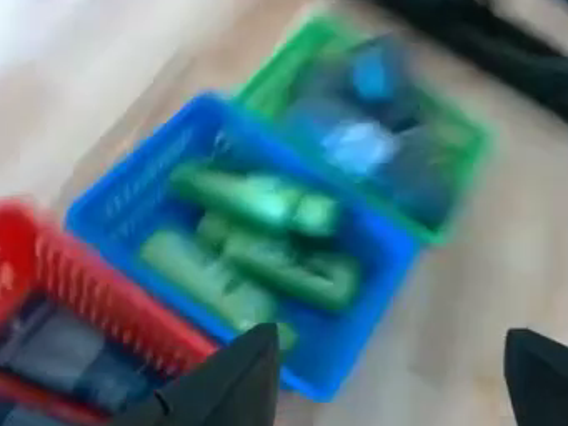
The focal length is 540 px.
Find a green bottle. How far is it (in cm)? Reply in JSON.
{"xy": [264, 198], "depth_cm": 30.7}
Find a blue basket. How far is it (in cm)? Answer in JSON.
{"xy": [127, 207], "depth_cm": 28.1}
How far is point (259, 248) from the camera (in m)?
0.301
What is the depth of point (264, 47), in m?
0.388
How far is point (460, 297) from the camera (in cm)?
36.5
